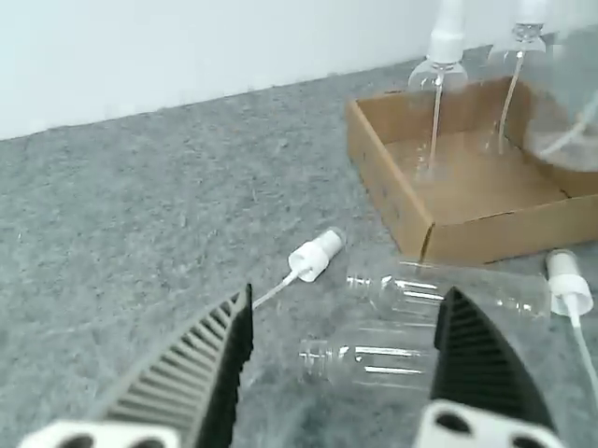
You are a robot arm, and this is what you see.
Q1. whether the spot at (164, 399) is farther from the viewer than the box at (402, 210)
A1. nope

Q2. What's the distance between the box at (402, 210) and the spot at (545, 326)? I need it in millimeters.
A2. ~103 mm

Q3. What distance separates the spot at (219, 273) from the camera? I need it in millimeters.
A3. ~266 mm

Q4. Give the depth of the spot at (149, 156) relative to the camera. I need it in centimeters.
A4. ~34.1 cm

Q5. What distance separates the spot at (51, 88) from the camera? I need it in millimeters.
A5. ~399 mm

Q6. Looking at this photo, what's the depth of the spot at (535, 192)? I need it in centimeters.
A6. ~31.6 cm

